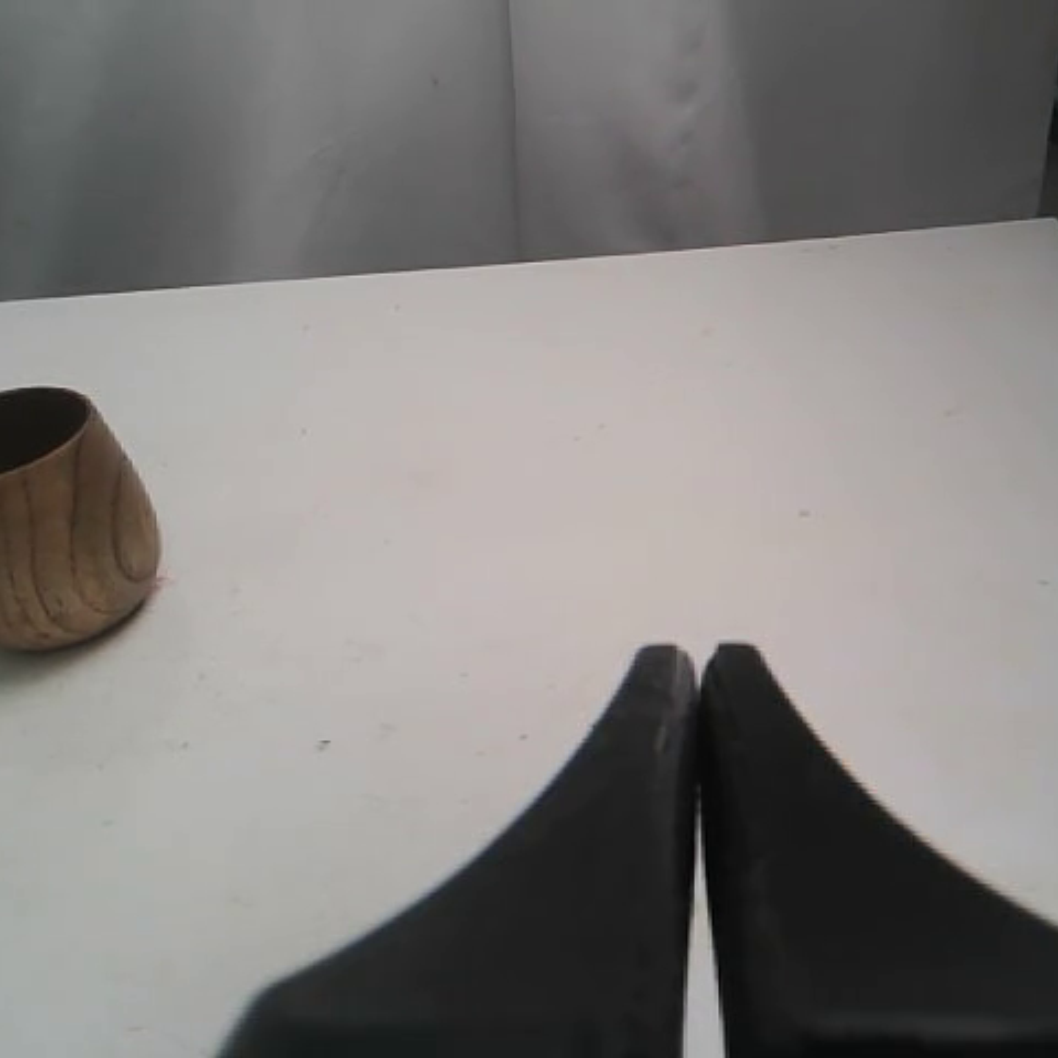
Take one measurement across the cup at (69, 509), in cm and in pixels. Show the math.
Actual size: about 9.1 cm
Edge pixels: (69, 391), (69, 646)
Size in the image = 646 - 391 = 255 px
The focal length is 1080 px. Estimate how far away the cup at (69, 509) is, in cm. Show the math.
Distance from the camera = focal length * actual size / size in the image = 1080 * 9.1 / 255 = 38.5 cm
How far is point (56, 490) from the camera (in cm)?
36.6
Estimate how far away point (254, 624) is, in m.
0.404
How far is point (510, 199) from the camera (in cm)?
85.7
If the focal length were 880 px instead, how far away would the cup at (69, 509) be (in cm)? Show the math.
Distance from the camera = focal length * actual size / size in the image = 880 * 9.1 / 255 = 31.4 cm
